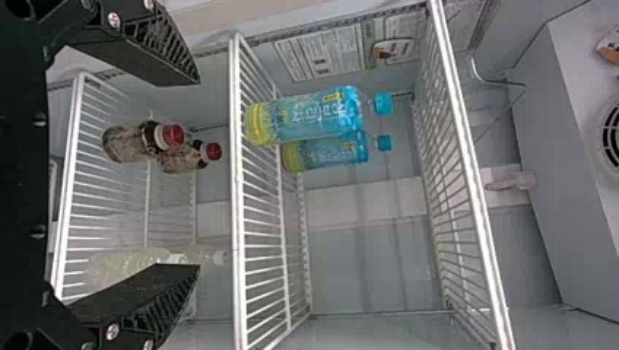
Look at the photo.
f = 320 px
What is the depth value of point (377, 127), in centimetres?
74.4 centimetres, roughly.

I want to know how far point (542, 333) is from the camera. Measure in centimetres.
Point (542, 333) sits about 42.6 centimetres away.

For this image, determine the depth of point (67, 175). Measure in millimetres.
471 millimetres, roughly.

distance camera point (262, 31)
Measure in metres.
Depth: 0.483 metres.

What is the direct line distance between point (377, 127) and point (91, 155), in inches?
~22.5 inches

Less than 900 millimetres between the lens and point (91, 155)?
yes

